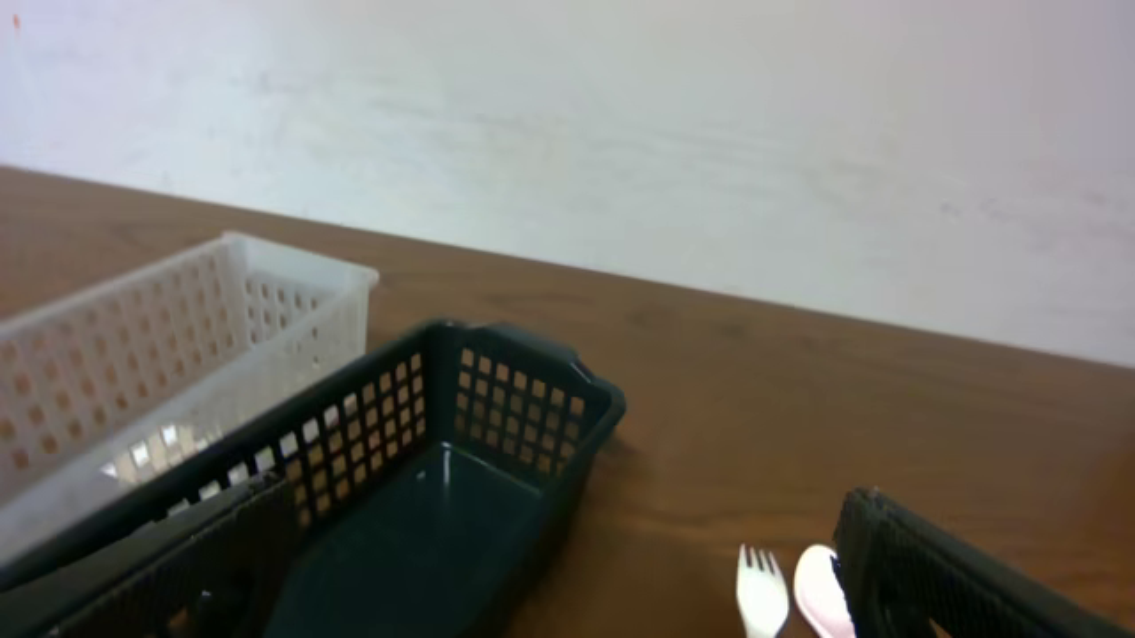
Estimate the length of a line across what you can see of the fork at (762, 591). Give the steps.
Real size ≈ 2.7 cm
Opposite edges: (736, 591), (786, 591)
Apparent size = 786 - 736 = 50 px
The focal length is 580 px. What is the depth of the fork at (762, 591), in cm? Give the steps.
Depth = focal length * real size / apparent size = 580 * 2.7 / 50 = 31.3 cm
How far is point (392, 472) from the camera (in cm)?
33.2
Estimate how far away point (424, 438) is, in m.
0.35
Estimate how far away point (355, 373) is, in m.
0.28
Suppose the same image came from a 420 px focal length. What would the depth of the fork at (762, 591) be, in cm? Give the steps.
Depth = focal length * real size / apparent size = 420 * 2.7 / 50 = 22.7 cm
